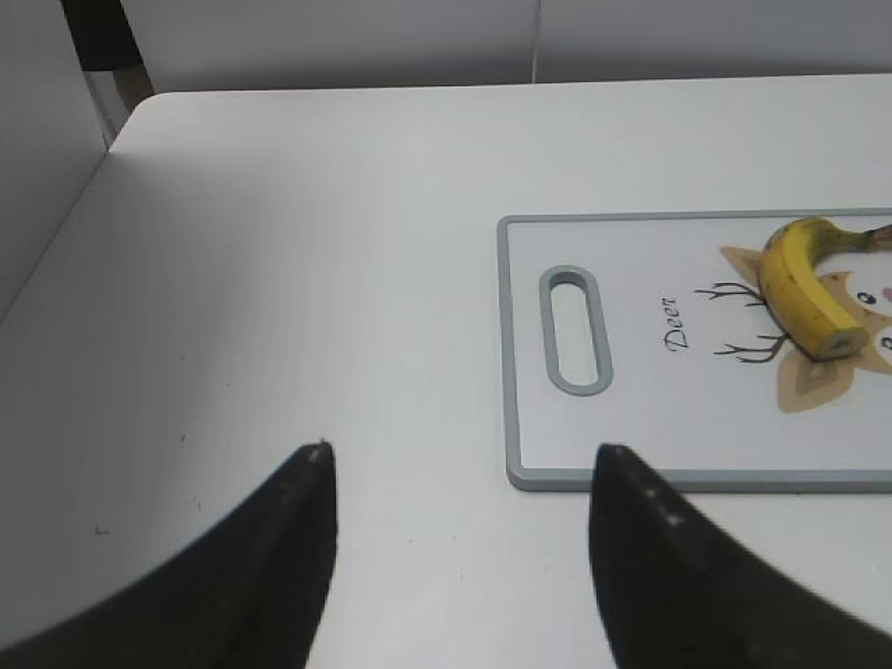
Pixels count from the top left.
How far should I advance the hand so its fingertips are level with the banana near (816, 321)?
That'd be 11.2 inches.
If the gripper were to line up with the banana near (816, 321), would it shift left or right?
Right, that's it.
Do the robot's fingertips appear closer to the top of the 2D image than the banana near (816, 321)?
No.
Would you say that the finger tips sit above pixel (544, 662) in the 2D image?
Yes.
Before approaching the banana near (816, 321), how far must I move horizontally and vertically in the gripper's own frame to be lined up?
The gripper should go 8.5 inches right and 3.0 inches down.
